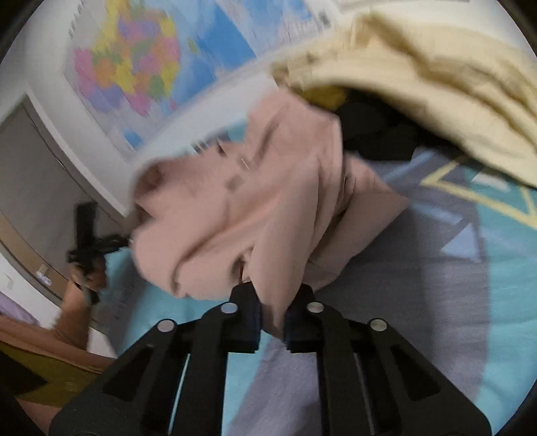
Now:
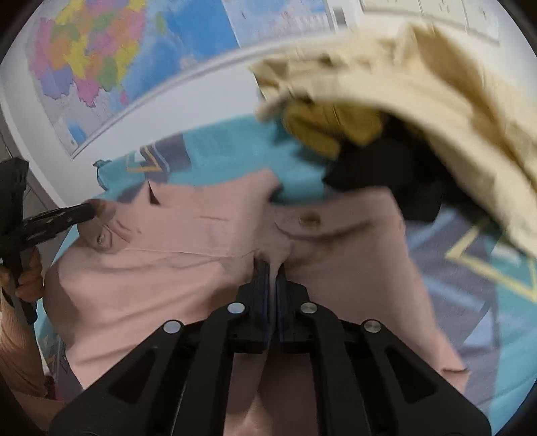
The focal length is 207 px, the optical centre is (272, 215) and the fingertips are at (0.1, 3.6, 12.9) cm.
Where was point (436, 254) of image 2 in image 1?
[411, 182]
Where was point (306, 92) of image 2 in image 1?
[298, 83]
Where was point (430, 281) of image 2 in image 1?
[405, 200]
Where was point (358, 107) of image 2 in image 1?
[323, 87]
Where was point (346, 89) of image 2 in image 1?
[318, 75]
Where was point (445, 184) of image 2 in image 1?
[413, 128]
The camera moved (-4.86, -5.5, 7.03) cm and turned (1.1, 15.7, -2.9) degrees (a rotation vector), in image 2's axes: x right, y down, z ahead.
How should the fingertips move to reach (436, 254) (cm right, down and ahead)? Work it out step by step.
Match in image 1: (411, 182)
Lens distortion: too large to triangulate
Depth by eye ≈ 12.7 cm
Right of the camera ≈ 13.5 cm
Down from the camera ≈ 3.1 cm
Offset = (right, down, depth) - fingertips = (13.5, 3.1, 12.7) - (0.1, 3.6, 12.9) = (13.4, -0.5, -0.2) cm
Would closing now pinch that exact spot? no
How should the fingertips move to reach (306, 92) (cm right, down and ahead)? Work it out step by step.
Match in image 1: (298, 83)
Lens distortion: significant, but it mostly cancels in the depth
With the camera's turn undone = (298, 83) rotated by (-1.1, -15.7, 2.9) degrees = (247, 89)
Shift in x = 247 - 306 = -59 px
Pixels from centre = 247 - 272 = -25 px
Depth = (focal length × move right - pixels from centre × move ahead) / shift = (207 × (-4.86) - (-25) × 7.03) / (-59) = (-1006.02 - (-175.75)) / (-59) = -830.27 / (-59) = 14.1 cm
Right of the camera ≈ 2.7 cm
Down from the camera ≈ -9.7 cm
Offset = (right, down, depth) - fingertips = (2.7, -9.7, 14.1) - (0.1, 3.6, 12.9) = (2.6, -13.3, 1.2) cm
Would closing now pinch that exact spot? no
